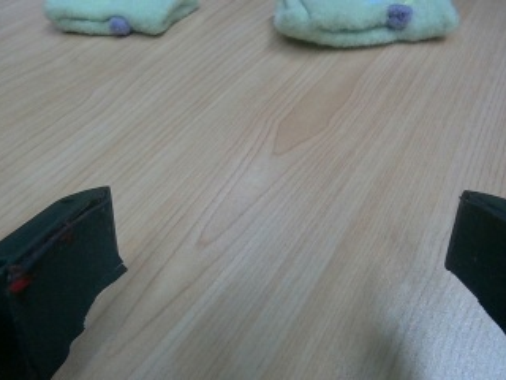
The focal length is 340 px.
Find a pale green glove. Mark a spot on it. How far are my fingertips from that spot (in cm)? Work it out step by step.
Where the fingertips would meet: pixel (279, 213), depth: about 11.4 cm
Pale green glove: pixel (334, 22), depth: about 21.3 cm
Ahead = object depth - fingertip depth = 21.3 - 11.4 = 9.9 cm
Right of the fingertips: about 4.3 cm
Down from the fingertips: about -11.2 cm
Straight-line distance = sqrt(ahead^2 + right^2 + down^2) = sqrt(9.9^2 + 4.3^2 + (-11.2)^2) = 15.6 cm
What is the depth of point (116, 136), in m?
0.189
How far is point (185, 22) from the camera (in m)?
0.273
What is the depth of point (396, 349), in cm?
11.0
